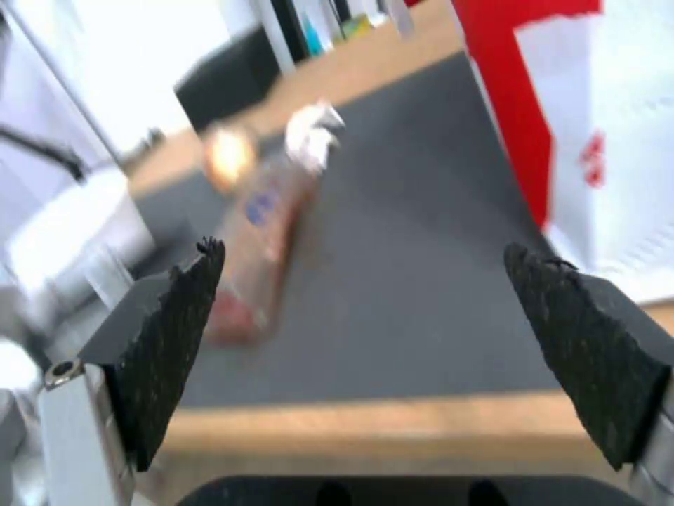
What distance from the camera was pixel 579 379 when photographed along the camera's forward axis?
9.0 centimetres

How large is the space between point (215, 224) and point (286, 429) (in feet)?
1.004

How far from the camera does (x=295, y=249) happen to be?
1.274 feet

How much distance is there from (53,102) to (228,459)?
1.088 m

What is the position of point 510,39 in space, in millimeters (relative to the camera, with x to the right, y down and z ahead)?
(91, -85, 180)

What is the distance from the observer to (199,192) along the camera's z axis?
60.2 cm

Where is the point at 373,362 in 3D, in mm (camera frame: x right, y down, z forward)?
(27, 64, 264)

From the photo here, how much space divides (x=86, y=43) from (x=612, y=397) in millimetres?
1178

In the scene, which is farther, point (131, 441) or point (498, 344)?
point (498, 344)

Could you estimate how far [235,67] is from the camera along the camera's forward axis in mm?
711

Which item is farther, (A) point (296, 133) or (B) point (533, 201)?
(A) point (296, 133)

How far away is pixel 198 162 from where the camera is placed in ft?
2.327

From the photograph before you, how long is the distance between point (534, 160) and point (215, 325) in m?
0.288

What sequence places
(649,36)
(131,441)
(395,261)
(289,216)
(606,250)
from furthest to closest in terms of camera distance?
1. (289,216)
2. (395,261)
3. (606,250)
4. (649,36)
5. (131,441)

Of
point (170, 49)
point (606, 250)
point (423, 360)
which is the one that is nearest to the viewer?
point (606, 250)

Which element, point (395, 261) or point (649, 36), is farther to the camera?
point (395, 261)

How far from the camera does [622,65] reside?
0.495ft

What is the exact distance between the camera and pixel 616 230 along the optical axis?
0.188 meters

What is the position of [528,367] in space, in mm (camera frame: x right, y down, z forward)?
(119, 54, 212)

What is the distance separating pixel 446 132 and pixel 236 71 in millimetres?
502

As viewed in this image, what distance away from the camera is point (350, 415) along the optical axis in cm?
24.7

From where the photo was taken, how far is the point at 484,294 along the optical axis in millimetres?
256

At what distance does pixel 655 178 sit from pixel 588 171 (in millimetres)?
28
